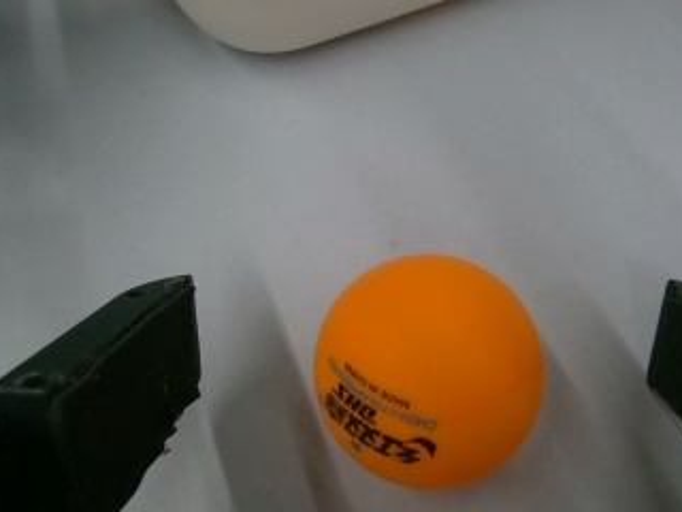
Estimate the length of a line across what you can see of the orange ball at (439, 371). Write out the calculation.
Real span ≈ 3.7 cm
Opposite edges: (314, 371), (542, 371)
Span in the image = 542 − 314 = 228 px
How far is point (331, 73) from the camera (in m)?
0.149
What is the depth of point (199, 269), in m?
0.120
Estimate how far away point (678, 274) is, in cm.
11.1
